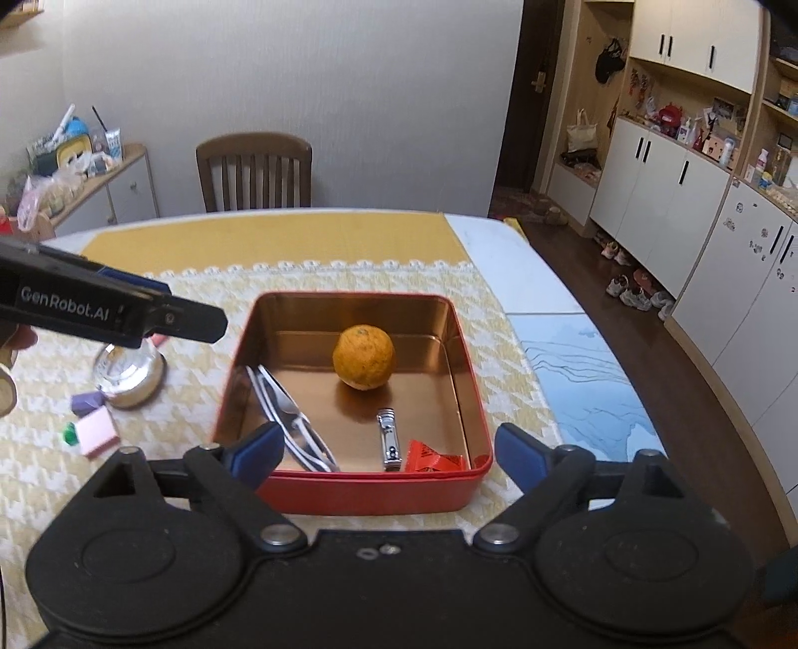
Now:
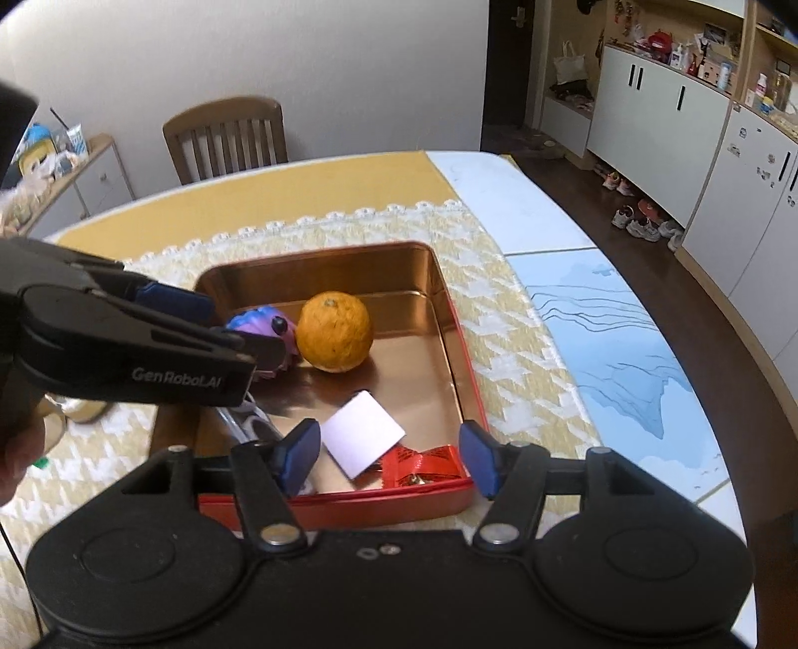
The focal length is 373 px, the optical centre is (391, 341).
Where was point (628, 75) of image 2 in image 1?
[636, 147]
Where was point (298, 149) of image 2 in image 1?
[321, 191]
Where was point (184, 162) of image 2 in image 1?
[211, 186]
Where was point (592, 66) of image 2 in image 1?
[603, 136]
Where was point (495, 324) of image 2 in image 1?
[494, 369]
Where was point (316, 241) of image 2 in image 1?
[347, 284]
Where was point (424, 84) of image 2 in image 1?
[444, 144]
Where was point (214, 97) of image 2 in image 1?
[249, 128]
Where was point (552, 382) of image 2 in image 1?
[537, 418]
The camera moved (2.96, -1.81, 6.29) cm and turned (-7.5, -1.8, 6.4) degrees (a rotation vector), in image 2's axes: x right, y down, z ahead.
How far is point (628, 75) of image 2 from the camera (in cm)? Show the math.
Match in image 1: (636, 147)
Lens distortion: too large to triangulate
Estimated depth ≈ 140.8 cm
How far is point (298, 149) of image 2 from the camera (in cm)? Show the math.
Match in image 1: (321, 191)
Lens distortion: too large to triangulate
Estimated depth ≈ 110.8 cm
